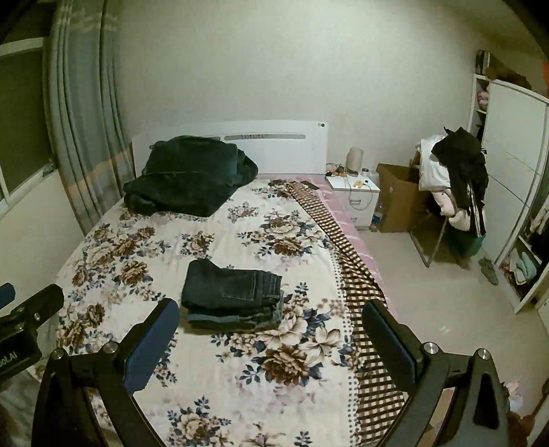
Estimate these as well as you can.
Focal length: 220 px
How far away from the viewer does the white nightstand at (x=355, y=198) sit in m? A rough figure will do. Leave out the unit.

1.8

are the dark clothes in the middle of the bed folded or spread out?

folded in a stack

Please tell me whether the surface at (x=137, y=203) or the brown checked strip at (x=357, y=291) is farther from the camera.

surface at (x=137, y=203)

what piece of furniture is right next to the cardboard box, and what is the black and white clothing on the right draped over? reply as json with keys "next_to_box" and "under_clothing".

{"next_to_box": "white nightstand", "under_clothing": "chair"}

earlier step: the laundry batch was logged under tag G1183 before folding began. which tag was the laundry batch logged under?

tag G1183

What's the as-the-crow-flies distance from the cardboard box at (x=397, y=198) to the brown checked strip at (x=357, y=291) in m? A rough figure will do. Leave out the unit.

1.3

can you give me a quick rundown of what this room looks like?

it's a bedroom with a big bed covered in a white floral sheet with brown and dark flowers, and there are dark clothes lying on it. a grey curtain hangs by the window on the left, and a small white nightstand stands past the bed. over on the right there's a chair piled with clothes and a white wardrobe with things on its shelves.

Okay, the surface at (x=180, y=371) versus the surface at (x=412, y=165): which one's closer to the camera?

surface at (x=180, y=371)

